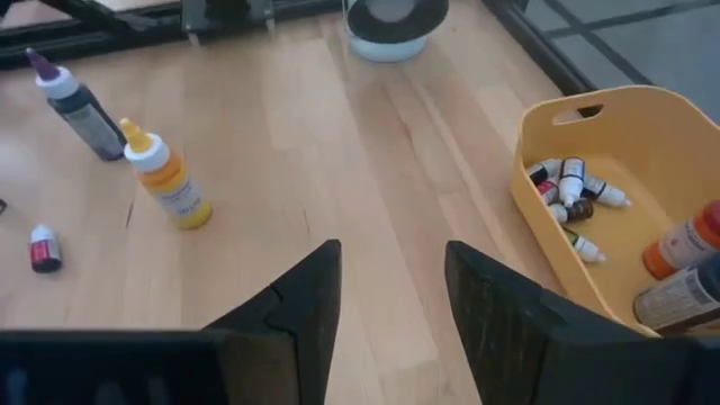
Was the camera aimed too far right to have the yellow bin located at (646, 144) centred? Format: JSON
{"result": "no"}
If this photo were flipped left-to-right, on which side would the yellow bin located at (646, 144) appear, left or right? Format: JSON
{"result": "left"}
